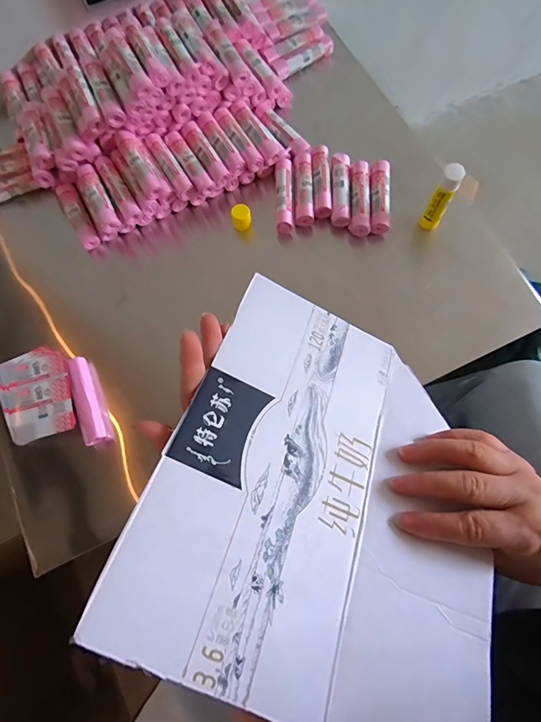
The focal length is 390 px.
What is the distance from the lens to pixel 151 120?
635mm

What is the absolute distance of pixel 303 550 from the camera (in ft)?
0.82

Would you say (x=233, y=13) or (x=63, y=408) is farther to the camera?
(x=233, y=13)

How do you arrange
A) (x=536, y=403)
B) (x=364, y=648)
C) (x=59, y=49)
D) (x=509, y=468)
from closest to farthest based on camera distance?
1. (x=364, y=648)
2. (x=509, y=468)
3. (x=536, y=403)
4. (x=59, y=49)

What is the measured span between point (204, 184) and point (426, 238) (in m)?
0.37

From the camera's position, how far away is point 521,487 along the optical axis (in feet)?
0.88

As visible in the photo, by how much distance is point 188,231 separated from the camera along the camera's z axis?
0.70 meters

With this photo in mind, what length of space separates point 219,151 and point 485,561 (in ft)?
2.11

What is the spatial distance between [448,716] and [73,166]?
77.0 cm

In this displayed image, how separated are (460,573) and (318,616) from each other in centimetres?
10.4

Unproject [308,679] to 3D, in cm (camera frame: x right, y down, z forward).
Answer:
(2.1, 17.7, 21.8)

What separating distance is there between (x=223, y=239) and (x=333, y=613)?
631 millimetres

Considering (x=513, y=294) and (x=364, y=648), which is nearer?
(x=364, y=648)

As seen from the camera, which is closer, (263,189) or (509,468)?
(509,468)

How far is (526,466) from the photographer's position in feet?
0.95

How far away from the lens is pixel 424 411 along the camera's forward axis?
0.34 m

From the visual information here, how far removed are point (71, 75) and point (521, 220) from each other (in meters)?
1.22

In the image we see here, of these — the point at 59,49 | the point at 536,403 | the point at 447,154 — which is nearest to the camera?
the point at 536,403

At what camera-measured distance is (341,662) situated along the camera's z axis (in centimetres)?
22.7

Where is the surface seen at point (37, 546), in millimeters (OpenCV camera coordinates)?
(-309, 246, 521)

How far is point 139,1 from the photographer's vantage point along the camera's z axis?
69.8 centimetres

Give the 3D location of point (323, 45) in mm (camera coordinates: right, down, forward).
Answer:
(98, -589, 733)

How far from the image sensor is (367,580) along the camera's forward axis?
25.4 cm
